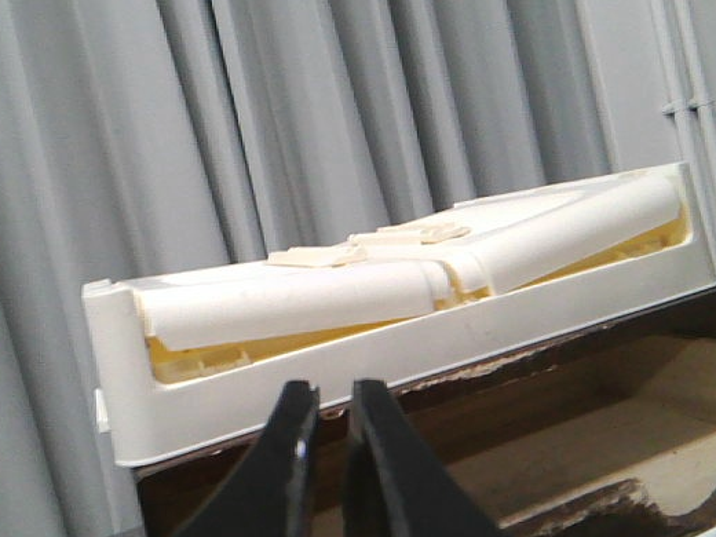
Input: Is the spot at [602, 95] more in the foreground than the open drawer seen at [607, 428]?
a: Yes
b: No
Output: b
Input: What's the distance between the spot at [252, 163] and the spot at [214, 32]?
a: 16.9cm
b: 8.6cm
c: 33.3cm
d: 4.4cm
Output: a
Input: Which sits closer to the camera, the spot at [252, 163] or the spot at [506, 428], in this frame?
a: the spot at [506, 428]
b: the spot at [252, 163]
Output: a
